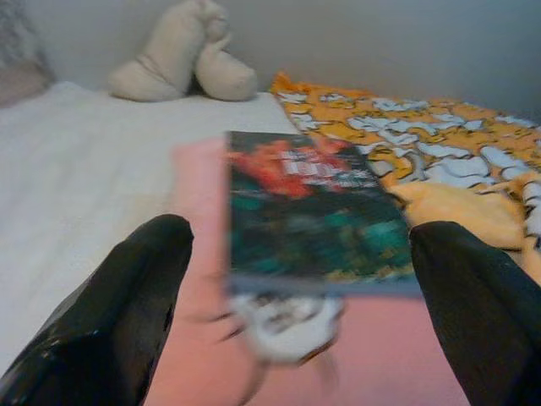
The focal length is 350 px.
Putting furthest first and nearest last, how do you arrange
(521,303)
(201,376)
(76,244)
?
(76,244)
(201,376)
(521,303)

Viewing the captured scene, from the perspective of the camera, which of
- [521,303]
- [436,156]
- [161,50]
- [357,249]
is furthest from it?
[161,50]

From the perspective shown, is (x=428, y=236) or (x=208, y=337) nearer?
(x=428, y=236)

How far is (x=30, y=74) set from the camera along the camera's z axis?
104.3 centimetres

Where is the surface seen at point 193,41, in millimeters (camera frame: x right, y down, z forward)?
(-233, -483, 1001)

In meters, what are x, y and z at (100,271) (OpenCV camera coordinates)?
(-0.035, 0.014, 0.070)

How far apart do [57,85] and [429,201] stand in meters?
1.17

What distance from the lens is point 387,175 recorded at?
60.5 cm

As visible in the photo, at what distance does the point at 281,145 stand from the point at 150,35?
96.0 centimetres

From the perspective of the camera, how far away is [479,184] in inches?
23.76

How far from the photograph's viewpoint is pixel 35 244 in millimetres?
374

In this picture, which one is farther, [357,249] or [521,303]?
[357,249]

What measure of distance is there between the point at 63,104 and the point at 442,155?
36.79 inches

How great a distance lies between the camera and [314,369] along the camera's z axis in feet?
0.58

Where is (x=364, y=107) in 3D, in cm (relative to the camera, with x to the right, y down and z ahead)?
(28.7, -30.0, 105.4)

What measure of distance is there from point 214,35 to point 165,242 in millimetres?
1094

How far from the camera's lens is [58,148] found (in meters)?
0.62

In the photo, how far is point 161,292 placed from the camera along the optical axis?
0.256ft

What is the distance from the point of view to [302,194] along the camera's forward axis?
0.27m

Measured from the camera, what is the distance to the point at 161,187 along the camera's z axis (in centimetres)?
50.9

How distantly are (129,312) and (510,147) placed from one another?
0.97 metres

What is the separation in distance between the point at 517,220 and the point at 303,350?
37.5 cm

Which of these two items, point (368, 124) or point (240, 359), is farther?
point (368, 124)
